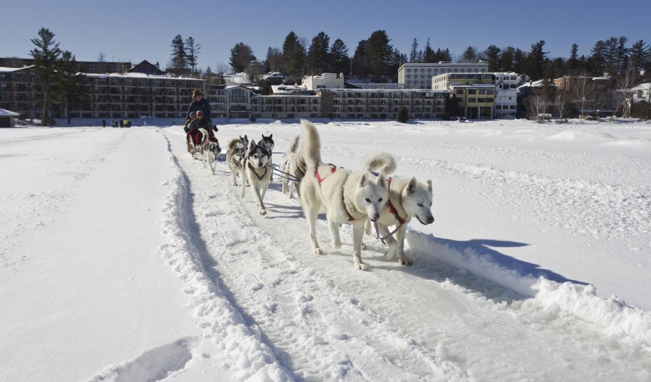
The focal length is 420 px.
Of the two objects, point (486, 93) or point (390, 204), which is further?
point (486, 93)

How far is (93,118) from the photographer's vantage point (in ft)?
221

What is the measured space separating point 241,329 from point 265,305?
0.51 metres

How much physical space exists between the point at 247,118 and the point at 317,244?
213 feet

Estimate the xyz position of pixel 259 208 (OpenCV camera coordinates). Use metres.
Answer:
(-1.07, 0.28, 6.81)

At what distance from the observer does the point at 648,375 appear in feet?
8.17

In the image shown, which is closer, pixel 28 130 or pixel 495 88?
pixel 28 130

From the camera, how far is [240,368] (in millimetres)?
2457

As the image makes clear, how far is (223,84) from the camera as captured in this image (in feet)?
254

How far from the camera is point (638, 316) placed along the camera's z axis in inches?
115

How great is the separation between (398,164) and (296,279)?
946cm

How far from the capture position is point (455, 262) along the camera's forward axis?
4.34 m

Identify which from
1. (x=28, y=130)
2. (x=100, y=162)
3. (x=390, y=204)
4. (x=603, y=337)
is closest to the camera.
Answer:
(x=603, y=337)

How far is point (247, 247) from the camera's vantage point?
483cm

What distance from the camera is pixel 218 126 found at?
1991 inches

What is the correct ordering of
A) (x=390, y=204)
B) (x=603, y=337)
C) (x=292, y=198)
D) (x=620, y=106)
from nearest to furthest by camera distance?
(x=603, y=337)
(x=390, y=204)
(x=292, y=198)
(x=620, y=106)

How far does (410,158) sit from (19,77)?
72695 mm

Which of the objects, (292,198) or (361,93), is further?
(361,93)

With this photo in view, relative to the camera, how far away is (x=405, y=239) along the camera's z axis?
4984mm

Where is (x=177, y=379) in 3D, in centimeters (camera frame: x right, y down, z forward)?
(-84, 107, 239)

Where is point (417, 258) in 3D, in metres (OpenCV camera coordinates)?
(1.01, 0.73, 4.59)

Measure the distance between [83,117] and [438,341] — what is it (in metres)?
77.7

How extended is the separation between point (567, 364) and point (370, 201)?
1.96m
